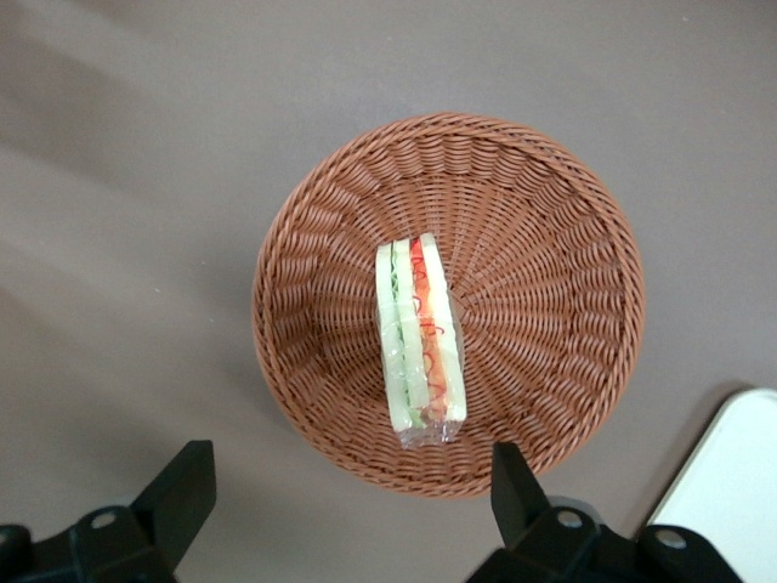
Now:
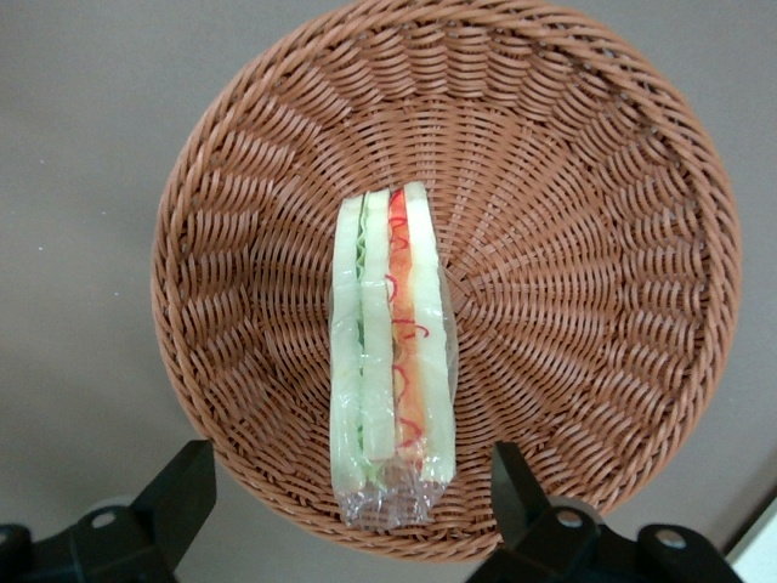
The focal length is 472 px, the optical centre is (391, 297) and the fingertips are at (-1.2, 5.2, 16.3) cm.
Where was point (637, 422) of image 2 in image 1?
[588, 389]
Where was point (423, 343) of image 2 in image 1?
[441, 337]
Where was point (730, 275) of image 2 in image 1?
[636, 284]
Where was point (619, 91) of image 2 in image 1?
[556, 172]
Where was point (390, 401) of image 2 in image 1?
[424, 373]
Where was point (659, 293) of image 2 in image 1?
[596, 299]
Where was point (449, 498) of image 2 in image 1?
[461, 454]
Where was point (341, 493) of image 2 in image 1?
[398, 431]
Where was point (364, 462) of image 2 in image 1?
[411, 410]
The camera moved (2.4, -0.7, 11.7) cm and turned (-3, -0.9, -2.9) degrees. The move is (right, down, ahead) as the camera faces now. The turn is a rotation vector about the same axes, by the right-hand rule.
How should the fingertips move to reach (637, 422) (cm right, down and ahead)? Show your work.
Match in image 1: (588, 389)
Lens distortion: small
Corrected for the turn = (588, 389) rotated by (3, 0.9, 2.9) degrees = (591, 374)
Disparity in y = 374 - 422 = -48 px
Pixels from centre = 374 - 297 = 77 px
Depth = (focal length * move down - pixels from centre * move ahead) / disparity = (472 * (-0.7) - 77 * 11.7) / (-48) = (-330.4 - 900.9) / (-48) = -1231.3 / (-48) = 25.7 cm
Right of the camera ≈ 13.6 cm
Down from the camera ≈ 6.8 cm
From the fingertips = (right, down, depth) - fingertips = (13.6, 6.8, 25.7) - (-1.2, 5.2, 16.3) = (14.8, 1.6, 9.4) cm
Is that point where the fingertips would close? no
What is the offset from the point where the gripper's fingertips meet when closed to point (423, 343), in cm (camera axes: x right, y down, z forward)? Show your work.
Match in image 1: (441, 337)
Lens distortion: small
Corrected for the turn = (441, 337) rotated by (3, 0.9, 2.9) degrees = (447, 315)
Disparity in y = 315 - 343 = -28 px
Pixels from centre = 315 - 297 = 18 px
Depth = (focal length * move down - pixels from centre * move ahead) / disparity = (472 * (-0.7) - 18 * 11.7) / (-28) = (-330.4 - 210.6) / (-28) = -541 / (-28) = 19.3 cm
Right of the camera = (x - centre x) * depth / focal length = (423 - 391) * 19.3 / 472 = 1.3 cm
Down from the camera = (y - centre y) * depth / focal length = (343 - 297) * 19.3 / 472 = 1.9 cm
From the fingertips = (right, down, depth) - fingertips = (1.3, 1.9, 19.3) - (-1.2, 5.2, 16.3) = (2.5, -3.3, 3.0) cm
Is that point where the fingertips would close? no
